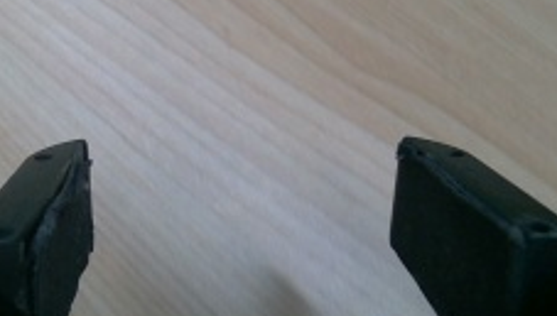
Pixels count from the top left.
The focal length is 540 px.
In this image, the depth of pixel (249, 189) is roughly 13.9 cm.
From where the picture was taken, pixel (163, 192) is about 13.2 cm away.
Depth-wise, pixel (239, 101) exceeds pixel (72, 148) by 6.1 cm.
The camera's distance to pixel (342, 150) comes out to 15.2 cm.
Judging by eye, pixel (195, 226) is 13.0 cm from the camera.
The depth of pixel (101, 128) is 13.4 cm.
